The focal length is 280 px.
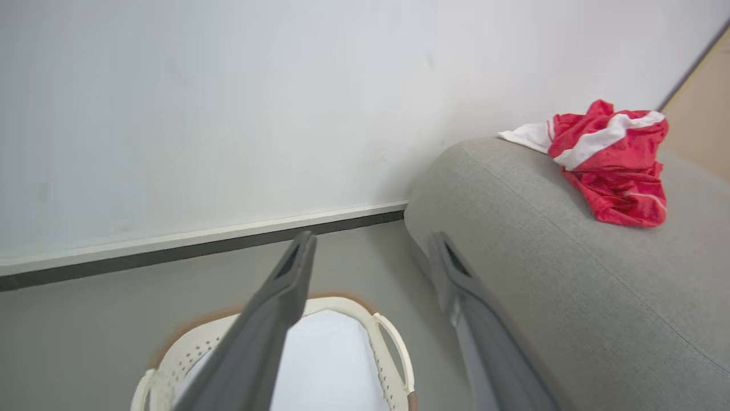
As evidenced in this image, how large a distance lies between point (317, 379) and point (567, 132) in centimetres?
57.0

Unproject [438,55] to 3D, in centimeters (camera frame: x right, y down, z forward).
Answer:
(14.4, -31.8, 54.3)

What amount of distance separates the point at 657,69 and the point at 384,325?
1378 millimetres

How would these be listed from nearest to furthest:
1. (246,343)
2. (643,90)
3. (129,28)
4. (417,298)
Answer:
(246,343) → (129,28) → (417,298) → (643,90)

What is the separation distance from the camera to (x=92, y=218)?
448mm

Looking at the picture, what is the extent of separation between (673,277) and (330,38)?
1.917 ft

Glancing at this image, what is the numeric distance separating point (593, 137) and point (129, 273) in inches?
33.20

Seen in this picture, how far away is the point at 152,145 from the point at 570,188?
66.4 centimetres

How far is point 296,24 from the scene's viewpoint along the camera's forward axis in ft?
1.325

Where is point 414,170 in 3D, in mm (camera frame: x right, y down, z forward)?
(131, -123, 739)

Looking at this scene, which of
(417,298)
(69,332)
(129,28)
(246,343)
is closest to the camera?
(246,343)

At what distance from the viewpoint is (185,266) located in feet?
1.873

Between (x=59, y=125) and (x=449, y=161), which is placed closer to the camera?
(x=59, y=125)

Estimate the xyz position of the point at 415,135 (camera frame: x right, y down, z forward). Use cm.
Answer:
(11.8, -19.2, 65.9)

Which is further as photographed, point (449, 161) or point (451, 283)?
point (449, 161)

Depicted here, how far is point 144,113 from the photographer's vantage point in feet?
1.279

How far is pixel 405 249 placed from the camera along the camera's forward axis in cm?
76.4

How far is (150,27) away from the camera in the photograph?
0.333 m

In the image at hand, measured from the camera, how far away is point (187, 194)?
50.0cm

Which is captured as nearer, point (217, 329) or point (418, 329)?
point (217, 329)

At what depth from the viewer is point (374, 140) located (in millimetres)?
612

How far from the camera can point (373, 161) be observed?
2.140 feet

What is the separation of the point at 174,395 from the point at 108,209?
1.066 feet
